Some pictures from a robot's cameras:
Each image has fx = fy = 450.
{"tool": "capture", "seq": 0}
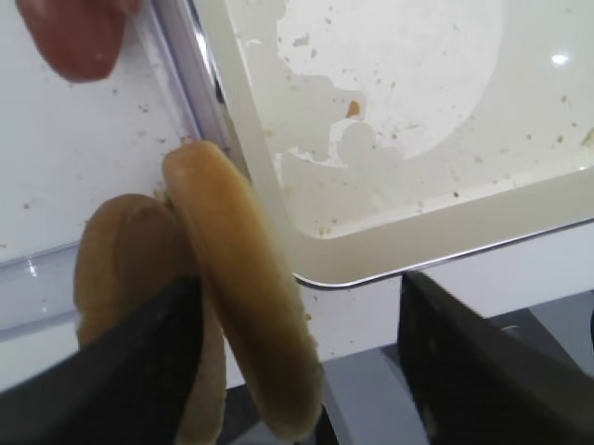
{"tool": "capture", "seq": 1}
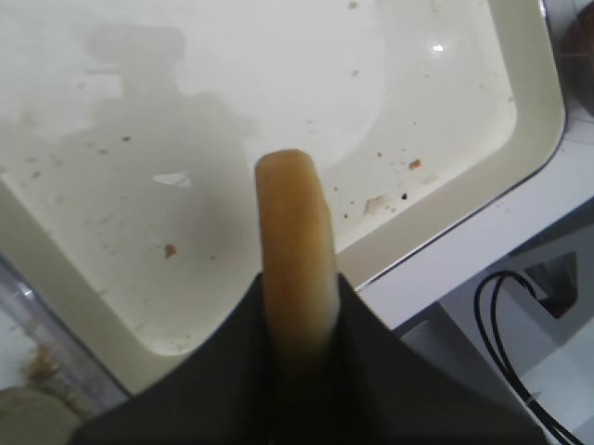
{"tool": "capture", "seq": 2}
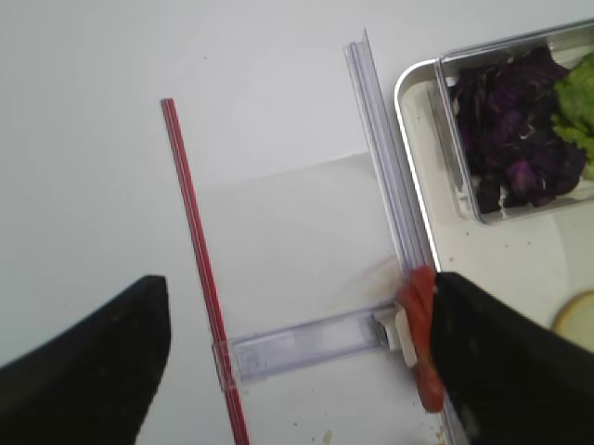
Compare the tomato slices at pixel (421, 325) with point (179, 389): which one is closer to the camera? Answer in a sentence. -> It looks like the tomato slices at pixel (421, 325) is nearer.
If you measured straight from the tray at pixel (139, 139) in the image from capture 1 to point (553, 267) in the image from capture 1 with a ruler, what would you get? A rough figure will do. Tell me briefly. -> 42 cm
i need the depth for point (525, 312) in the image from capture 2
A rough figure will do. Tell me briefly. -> About 37 cm from the camera.
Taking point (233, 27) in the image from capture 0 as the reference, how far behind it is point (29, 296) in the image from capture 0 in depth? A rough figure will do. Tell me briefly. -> Close to 4 cm.
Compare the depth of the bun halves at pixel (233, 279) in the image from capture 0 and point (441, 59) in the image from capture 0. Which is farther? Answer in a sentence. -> Point (441, 59) in the image from capture 0 is the more distant one.
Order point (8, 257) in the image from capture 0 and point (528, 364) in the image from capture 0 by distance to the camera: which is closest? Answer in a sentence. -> It looks like point (528, 364) in the image from capture 0 is nearer.
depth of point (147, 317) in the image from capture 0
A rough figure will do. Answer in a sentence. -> I'd say 9 cm.
